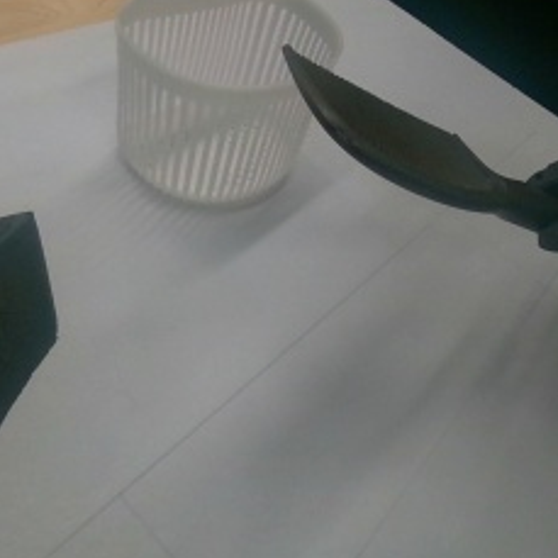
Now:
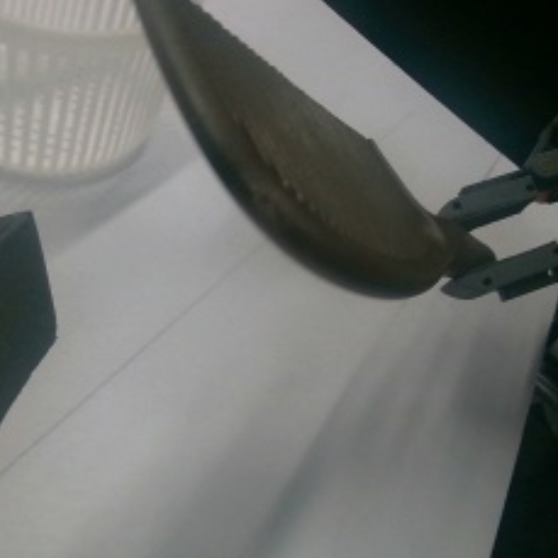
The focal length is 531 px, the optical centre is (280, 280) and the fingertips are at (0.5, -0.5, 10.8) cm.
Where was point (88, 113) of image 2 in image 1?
[241, 150]
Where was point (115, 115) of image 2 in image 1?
[263, 151]
